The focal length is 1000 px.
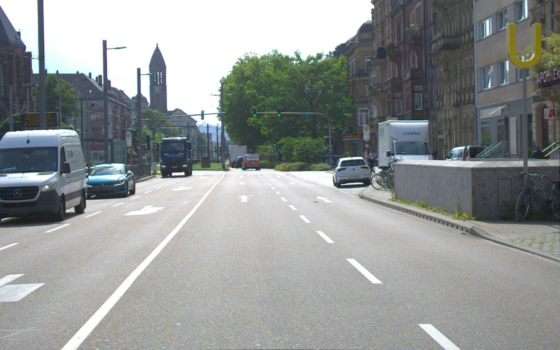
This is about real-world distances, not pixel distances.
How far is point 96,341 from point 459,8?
6892 centimetres

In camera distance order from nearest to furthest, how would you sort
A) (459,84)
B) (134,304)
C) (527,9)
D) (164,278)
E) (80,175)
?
(134,304) < (164,278) < (80,175) < (527,9) < (459,84)

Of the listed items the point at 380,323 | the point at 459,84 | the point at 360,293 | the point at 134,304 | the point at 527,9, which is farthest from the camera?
the point at 459,84

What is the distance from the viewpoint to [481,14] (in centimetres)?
6904

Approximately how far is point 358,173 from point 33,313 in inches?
1579

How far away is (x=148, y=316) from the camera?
9.84m

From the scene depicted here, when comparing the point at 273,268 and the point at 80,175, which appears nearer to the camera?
the point at 273,268

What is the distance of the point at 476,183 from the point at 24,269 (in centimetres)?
1216

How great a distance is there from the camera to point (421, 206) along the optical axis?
29890 mm

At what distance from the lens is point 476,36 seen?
235 feet

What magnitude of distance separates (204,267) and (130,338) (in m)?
5.72

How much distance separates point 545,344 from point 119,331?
372 centimetres

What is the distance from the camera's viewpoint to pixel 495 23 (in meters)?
66.0

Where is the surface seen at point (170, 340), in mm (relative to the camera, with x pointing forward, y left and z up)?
(8533, 916, -1435)

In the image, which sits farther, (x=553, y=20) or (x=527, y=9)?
(x=527, y=9)

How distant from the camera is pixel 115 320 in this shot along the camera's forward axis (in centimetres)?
958

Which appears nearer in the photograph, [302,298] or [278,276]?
[302,298]

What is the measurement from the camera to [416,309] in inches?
407

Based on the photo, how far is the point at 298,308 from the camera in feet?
34.1

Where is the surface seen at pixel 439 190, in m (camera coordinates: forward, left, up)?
(27.72, -4.47, -0.53)

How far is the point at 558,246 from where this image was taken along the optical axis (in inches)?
703

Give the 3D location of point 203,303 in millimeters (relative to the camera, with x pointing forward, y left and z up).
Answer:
(10700, 797, -1407)

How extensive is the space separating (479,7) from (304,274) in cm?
6091
